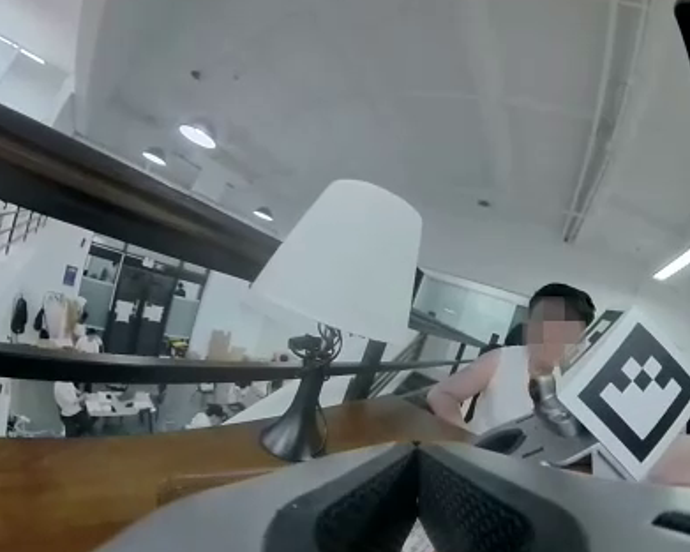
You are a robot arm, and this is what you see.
Comparing the surface at (588, 154) with the surface at (542, 203), the nearer to the camera is the surface at (588, 154).
The estimated depth of the surface at (173, 346) from the camera is 637cm.
The distance between the lens and the surface at (482, 126) is 265cm.
From where the picture was taken, the surface at (214, 242) is about 35cm away.
When the surface at (242, 298) and the surface at (214, 480) are compared by distance to the camera, the closer is the surface at (214, 480).
